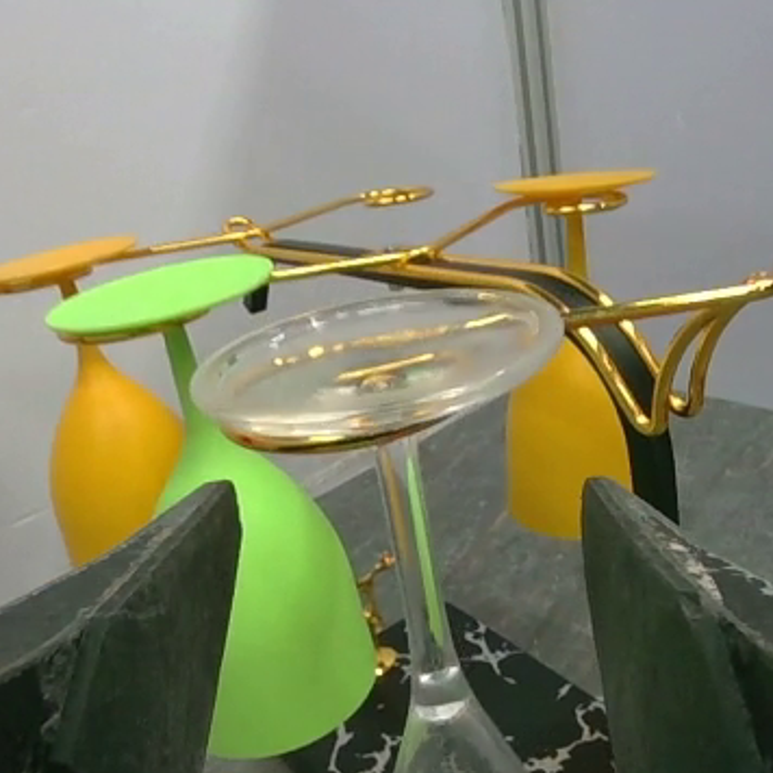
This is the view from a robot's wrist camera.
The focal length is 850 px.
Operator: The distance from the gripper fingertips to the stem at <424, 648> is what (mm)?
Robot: 44 mm
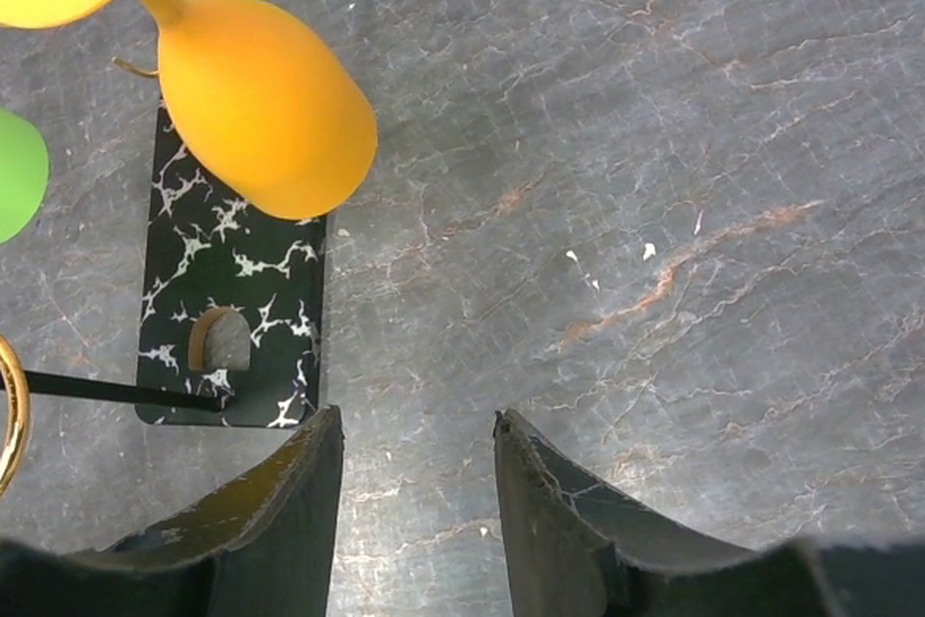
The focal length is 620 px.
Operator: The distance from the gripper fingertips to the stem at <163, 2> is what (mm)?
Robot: 177 mm
